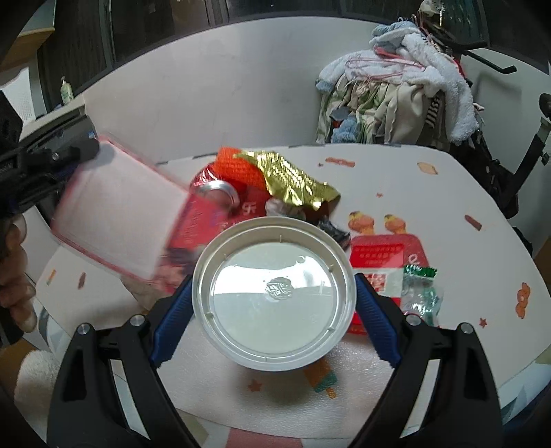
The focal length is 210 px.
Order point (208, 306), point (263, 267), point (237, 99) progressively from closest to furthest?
point (208, 306) → point (263, 267) → point (237, 99)

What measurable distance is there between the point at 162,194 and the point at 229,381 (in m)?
0.165

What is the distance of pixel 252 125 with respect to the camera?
1086mm

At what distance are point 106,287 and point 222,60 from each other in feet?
3.563

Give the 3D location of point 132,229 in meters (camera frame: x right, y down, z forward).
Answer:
(-0.109, 0.007, 0.134)

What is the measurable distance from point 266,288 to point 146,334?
0.071 meters

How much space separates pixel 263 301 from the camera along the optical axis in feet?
0.364

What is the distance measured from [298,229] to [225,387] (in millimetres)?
150

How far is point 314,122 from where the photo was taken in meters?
1.106

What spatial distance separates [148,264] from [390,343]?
16.2 centimetres

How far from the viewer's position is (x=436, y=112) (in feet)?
1.626

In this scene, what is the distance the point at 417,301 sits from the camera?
0.153 metres

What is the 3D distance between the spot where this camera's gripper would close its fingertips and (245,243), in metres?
0.030

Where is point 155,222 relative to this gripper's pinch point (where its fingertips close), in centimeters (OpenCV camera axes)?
(-9.0, -3.6, 1.0)

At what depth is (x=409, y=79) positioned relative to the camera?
1.577 ft

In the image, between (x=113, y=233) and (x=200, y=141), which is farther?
(x=200, y=141)

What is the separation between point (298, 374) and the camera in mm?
142

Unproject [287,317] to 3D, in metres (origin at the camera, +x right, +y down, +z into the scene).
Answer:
(0.006, 0.052, 0.105)

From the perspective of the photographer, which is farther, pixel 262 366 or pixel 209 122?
pixel 209 122

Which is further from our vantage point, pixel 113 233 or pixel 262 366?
pixel 113 233

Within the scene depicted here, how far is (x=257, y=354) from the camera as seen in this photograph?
0.089 m

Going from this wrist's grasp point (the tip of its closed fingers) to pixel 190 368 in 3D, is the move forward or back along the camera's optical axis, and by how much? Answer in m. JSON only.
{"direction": "forward", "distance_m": 0.023}

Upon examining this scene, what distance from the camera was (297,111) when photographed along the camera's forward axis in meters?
1.058

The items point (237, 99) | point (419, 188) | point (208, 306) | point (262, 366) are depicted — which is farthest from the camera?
point (237, 99)

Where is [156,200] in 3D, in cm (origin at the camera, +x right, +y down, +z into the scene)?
(-8.9, -1.5, 13.9)

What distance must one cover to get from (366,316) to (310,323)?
0.030 meters

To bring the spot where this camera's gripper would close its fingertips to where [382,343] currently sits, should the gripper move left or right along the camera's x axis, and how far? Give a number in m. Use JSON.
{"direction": "right", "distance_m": 0.043}
